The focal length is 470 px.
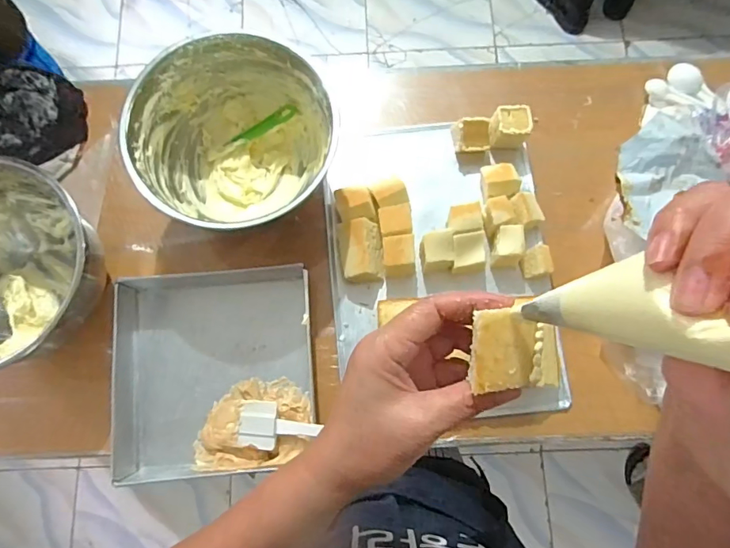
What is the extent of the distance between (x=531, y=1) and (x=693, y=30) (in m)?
0.45

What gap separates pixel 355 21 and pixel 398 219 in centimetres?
115.0

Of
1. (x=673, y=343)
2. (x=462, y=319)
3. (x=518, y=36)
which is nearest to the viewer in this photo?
(x=673, y=343)

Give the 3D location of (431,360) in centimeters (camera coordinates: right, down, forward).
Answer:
(3.9, 5.1, 27.8)

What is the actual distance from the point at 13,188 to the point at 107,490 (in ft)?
3.02

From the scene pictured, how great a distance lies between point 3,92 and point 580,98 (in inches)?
27.82

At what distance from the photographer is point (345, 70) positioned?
1.41 metres

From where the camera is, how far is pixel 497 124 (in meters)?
0.55

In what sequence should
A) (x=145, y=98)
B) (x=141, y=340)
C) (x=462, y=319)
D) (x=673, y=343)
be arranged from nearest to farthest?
(x=673, y=343), (x=462, y=319), (x=145, y=98), (x=141, y=340)

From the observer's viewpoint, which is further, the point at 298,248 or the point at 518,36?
the point at 518,36

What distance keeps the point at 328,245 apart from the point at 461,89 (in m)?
0.26

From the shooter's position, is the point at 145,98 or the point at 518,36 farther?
the point at 518,36

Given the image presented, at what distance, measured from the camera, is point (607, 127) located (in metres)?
0.58

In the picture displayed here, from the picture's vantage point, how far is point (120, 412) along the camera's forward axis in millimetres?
515

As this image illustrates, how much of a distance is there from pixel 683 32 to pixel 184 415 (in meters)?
1.62

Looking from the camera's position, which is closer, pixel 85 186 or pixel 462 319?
pixel 462 319

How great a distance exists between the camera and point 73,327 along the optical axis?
51.2 cm

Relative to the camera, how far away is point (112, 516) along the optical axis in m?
1.13

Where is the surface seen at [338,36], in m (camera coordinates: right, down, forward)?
(-0.080, -0.707, 1.427)

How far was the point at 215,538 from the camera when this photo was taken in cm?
26.4

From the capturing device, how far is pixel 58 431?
0.53 metres

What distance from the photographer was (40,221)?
0.55 m

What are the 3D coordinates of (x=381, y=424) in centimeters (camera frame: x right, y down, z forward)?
(0.8, 7.6, 23.8)
